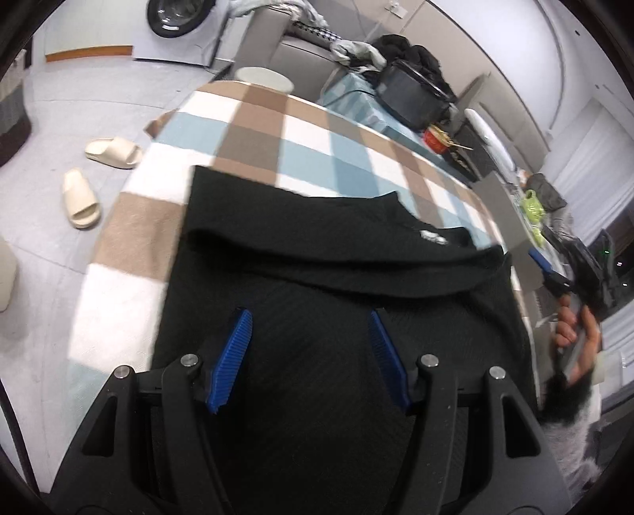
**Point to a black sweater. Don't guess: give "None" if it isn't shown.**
(317, 301)

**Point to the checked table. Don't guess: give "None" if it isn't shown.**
(258, 131)

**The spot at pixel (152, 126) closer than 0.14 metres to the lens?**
no

